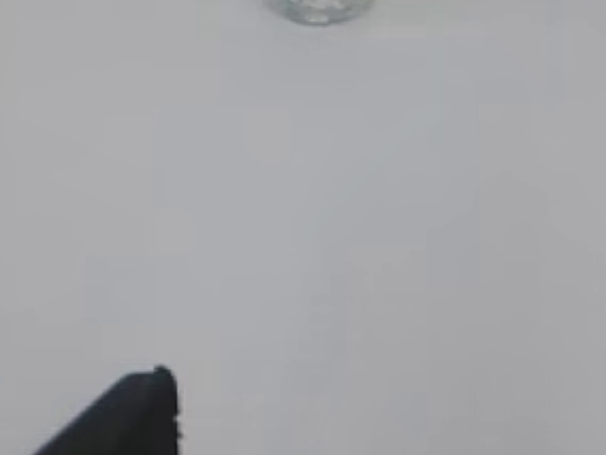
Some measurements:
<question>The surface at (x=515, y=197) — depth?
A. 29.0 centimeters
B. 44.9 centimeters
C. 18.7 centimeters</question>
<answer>B</answer>
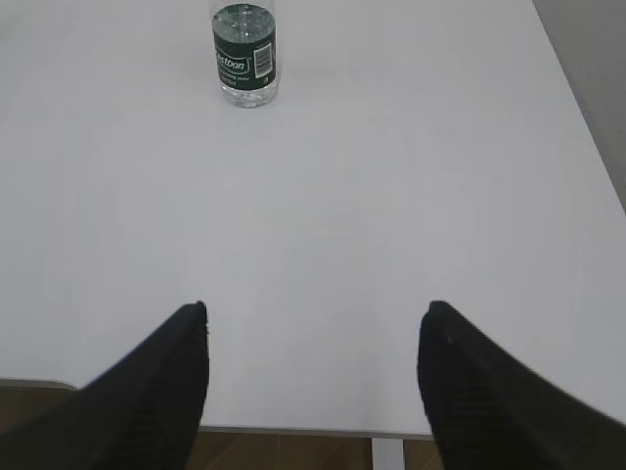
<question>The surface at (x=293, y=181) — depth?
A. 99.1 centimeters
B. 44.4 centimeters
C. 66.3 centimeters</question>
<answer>B</answer>
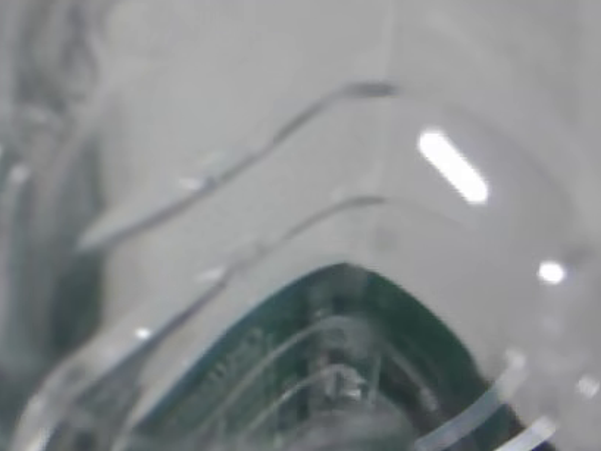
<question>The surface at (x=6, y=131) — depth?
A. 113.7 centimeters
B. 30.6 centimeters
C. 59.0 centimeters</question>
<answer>B</answer>
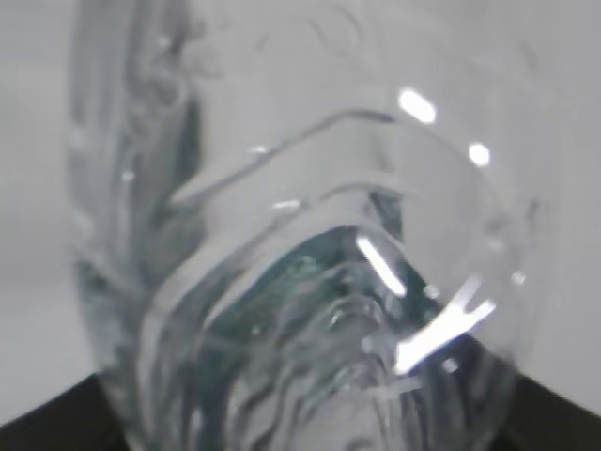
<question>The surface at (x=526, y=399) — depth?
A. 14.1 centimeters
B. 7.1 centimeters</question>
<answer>B</answer>
